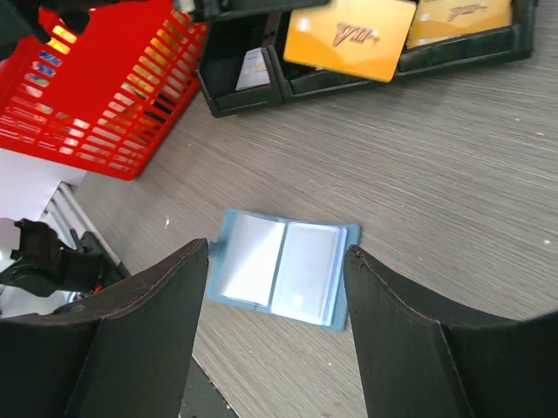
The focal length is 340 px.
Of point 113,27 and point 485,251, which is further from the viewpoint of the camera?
point 113,27

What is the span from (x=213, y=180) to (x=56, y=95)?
0.224 metres

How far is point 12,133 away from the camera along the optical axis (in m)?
0.426

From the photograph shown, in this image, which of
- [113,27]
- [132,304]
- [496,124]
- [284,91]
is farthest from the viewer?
[113,27]

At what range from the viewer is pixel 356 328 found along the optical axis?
4.89 inches

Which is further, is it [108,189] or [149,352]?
[108,189]

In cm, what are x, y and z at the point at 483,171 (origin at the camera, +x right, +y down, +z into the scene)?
(17.4, -3.2, 29.1)

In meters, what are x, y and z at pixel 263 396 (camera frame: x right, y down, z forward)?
(-0.017, 0.188, 0.339)

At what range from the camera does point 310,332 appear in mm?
332

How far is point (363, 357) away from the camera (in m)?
0.115

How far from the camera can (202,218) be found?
1.527 feet

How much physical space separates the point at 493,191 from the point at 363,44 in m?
0.161

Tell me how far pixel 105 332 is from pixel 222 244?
1.010 feet

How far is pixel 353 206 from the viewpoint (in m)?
0.347

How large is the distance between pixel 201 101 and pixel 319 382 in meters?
0.440

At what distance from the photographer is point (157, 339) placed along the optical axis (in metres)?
0.091

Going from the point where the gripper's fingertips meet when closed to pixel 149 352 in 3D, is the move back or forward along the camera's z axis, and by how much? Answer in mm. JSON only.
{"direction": "back", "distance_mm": 64}

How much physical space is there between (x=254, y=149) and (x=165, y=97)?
7.46 inches

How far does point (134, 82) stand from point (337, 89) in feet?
0.978

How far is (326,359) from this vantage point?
1.038ft

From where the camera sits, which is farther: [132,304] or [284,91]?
[284,91]

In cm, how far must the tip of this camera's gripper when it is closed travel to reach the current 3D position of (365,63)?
17.5

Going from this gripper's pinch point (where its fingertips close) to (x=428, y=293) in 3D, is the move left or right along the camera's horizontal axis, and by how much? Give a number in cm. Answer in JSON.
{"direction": "right", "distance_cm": 4.3}

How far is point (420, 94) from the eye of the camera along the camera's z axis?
34.5 centimetres

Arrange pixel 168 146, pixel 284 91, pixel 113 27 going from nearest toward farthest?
pixel 284 91 < pixel 113 27 < pixel 168 146

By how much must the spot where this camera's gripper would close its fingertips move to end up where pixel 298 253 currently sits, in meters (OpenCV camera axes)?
(0.021, 0.028, 0.198)

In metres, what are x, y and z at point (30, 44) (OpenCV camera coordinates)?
(-0.282, -0.185, 0.382)
